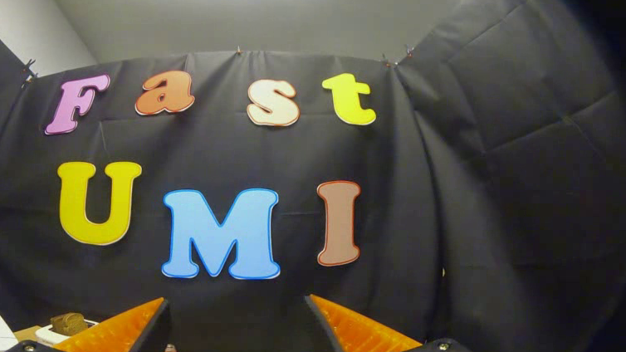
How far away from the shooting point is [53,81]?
659 mm

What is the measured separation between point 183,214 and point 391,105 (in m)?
0.913

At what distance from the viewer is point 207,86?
88.6cm

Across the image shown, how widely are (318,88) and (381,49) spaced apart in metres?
1.561

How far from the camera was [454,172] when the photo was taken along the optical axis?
806 millimetres

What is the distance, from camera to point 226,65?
3.134 feet

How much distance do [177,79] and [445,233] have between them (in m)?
1.128

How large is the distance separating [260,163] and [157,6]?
1957mm

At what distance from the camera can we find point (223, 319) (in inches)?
26.13

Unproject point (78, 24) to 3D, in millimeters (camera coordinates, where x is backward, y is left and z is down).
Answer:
(-1317, 1938, -1683)

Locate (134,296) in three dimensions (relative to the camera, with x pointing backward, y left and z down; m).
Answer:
(-0.598, 0.515, 0.426)

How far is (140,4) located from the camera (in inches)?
55.49

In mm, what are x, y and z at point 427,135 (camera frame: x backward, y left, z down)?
(-947, -446, -171)

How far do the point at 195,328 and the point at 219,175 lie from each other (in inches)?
21.91

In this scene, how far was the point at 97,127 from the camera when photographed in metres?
0.704

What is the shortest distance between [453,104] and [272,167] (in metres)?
0.698

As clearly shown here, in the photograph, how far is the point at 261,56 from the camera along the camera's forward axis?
1.030 metres

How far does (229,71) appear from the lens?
94.9cm

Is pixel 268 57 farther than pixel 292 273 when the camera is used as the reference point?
Yes

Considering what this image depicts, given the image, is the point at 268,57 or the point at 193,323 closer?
the point at 193,323
